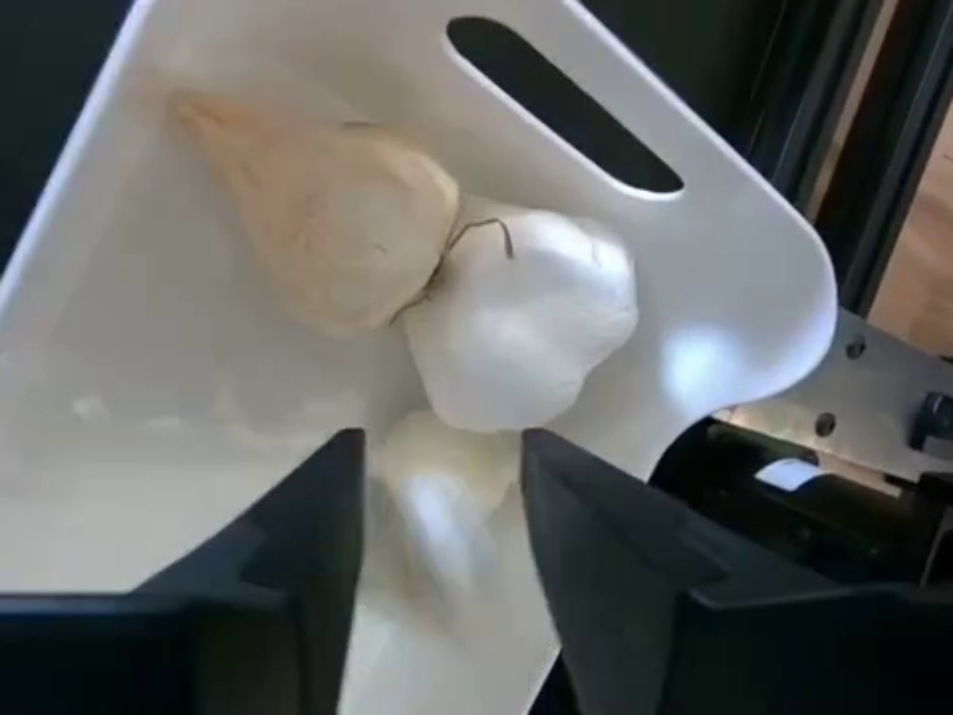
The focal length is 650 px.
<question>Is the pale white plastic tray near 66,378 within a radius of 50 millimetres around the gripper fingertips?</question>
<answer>No</answer>
